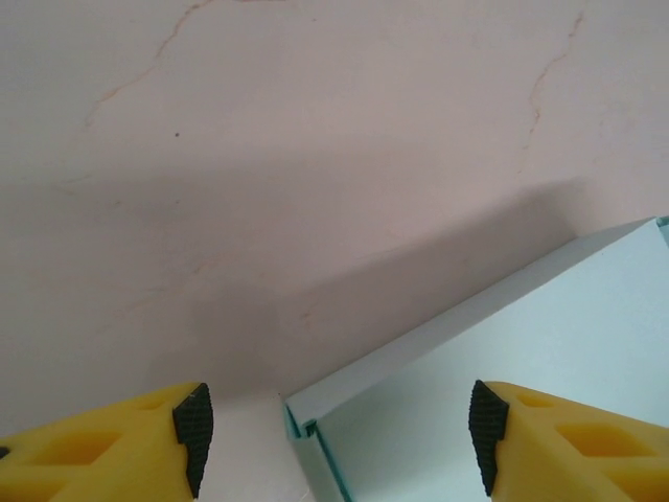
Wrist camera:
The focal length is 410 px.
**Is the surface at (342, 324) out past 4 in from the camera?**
Yes

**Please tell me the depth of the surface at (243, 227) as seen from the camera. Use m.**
0.153

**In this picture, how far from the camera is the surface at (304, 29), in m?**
0.171

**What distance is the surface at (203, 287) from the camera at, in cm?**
14.6

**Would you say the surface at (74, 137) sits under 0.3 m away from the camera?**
Yes

